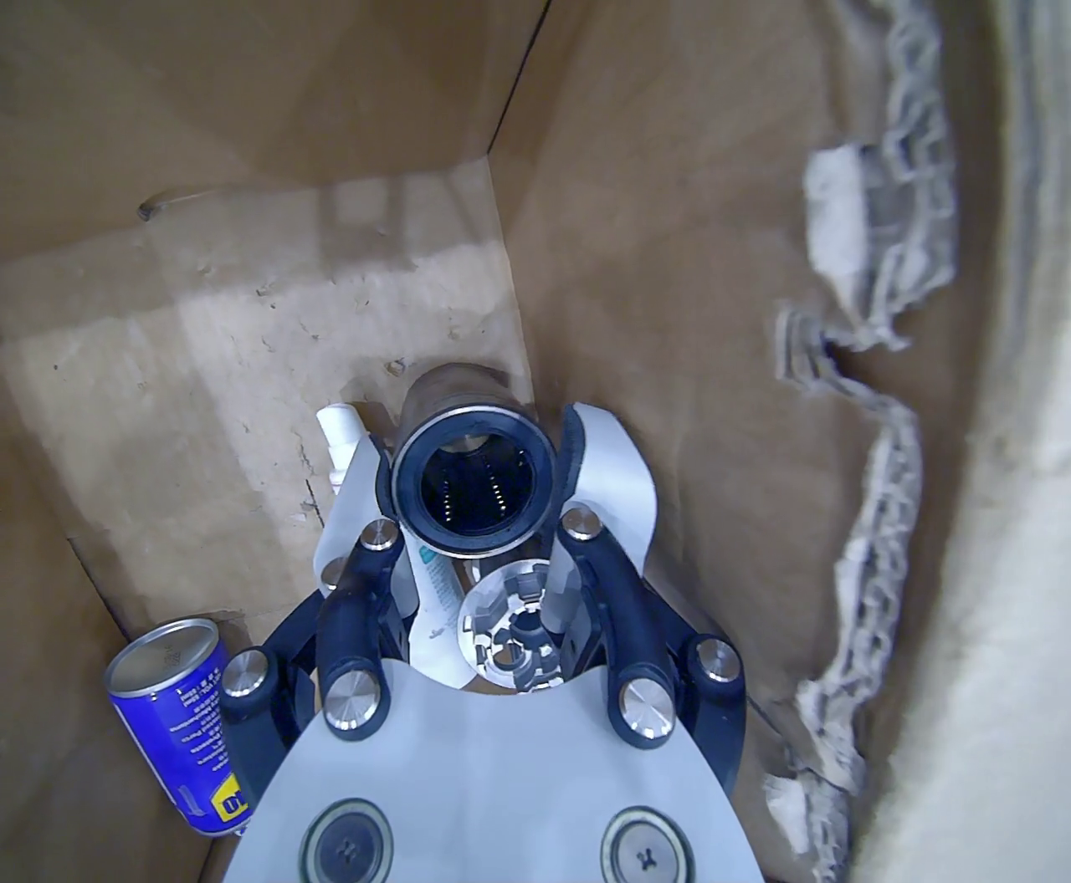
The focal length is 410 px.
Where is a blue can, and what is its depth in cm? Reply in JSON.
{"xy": [180, 718], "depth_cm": 15.8}
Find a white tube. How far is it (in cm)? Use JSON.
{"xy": [342, 432], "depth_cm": 16.5}
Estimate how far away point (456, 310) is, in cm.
17.6
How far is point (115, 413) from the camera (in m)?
0.162
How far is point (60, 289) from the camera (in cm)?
14.7
